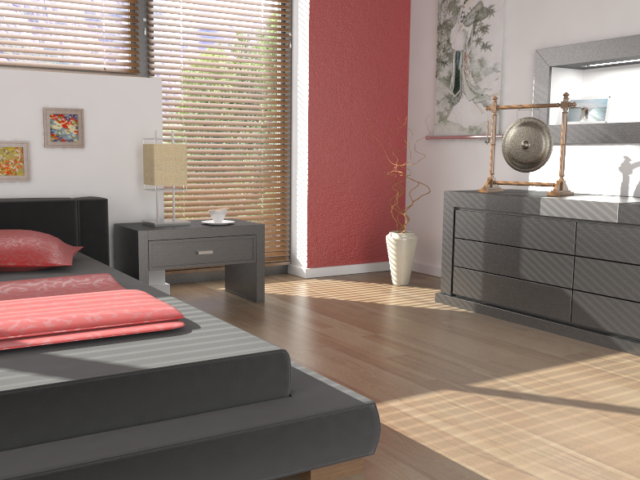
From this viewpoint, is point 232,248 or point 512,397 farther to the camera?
point 232,248

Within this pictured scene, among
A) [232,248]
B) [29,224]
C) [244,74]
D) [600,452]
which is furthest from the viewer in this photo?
[244,74]

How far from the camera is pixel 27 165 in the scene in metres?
3.59

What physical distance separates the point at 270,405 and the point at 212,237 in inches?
79.9

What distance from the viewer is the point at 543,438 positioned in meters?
2.09

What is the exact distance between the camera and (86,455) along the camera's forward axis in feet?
4.80

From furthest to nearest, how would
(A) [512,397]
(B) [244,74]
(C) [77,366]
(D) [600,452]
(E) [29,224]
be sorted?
(B) [244,74]
(E) [29,224]
(A) [512,397]
(D) [600,452]
(C) [77,366]

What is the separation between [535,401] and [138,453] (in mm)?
1418

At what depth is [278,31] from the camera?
4.66m

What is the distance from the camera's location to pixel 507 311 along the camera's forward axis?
3.55 metres

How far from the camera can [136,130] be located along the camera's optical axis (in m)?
3.89

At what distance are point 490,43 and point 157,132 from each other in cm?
202

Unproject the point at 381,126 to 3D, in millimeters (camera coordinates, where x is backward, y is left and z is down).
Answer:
(-4885, -409, -761)

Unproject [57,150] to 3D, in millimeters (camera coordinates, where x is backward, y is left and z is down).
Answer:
(-3675, 1346, -461)

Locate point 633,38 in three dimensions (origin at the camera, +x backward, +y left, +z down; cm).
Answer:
(-354, -150, -96)

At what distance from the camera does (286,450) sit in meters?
1.67

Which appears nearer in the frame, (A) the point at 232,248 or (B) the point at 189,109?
(A) the point at 232,248

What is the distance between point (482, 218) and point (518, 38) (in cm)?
117

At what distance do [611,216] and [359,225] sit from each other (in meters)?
2.05

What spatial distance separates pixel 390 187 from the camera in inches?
196

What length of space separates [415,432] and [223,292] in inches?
88.1

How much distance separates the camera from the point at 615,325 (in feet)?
10.1

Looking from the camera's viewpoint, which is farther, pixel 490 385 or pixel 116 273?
pixel 116 273
